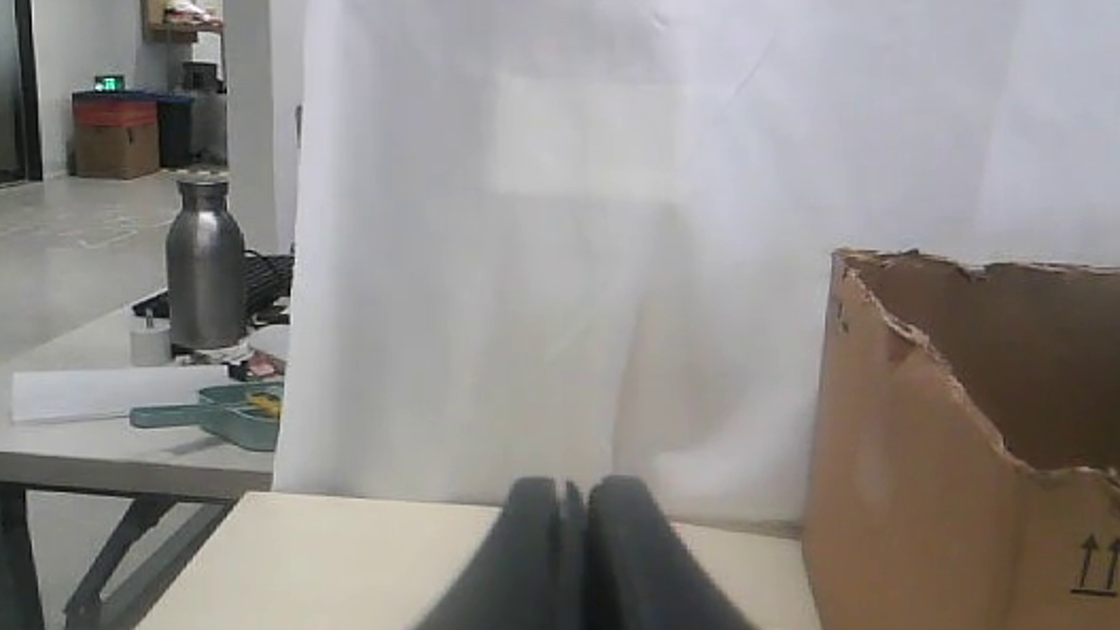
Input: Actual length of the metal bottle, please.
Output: Roughly 0.177m.
